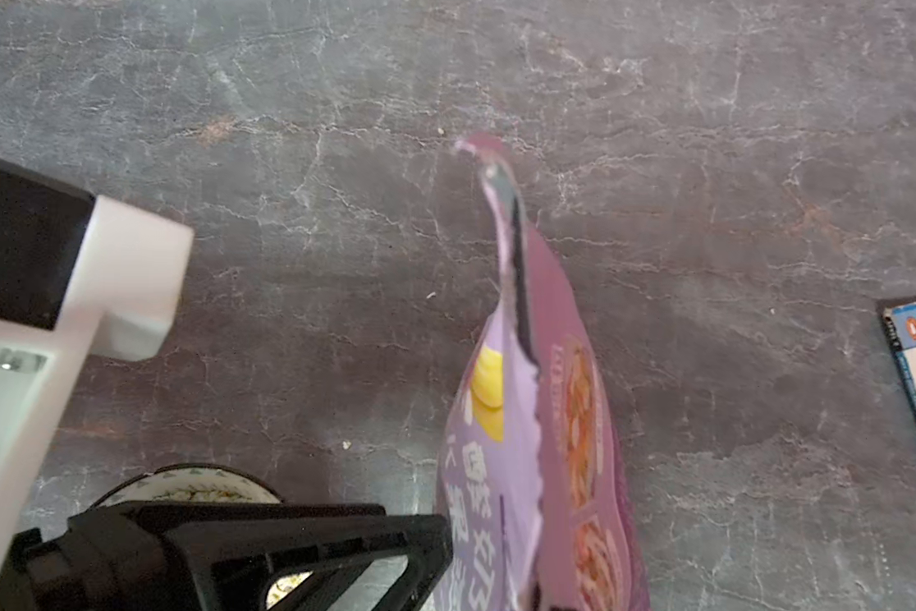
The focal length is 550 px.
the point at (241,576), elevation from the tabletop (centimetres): 17
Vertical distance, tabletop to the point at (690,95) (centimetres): 0
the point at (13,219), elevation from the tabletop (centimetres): 19
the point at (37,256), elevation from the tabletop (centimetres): 19
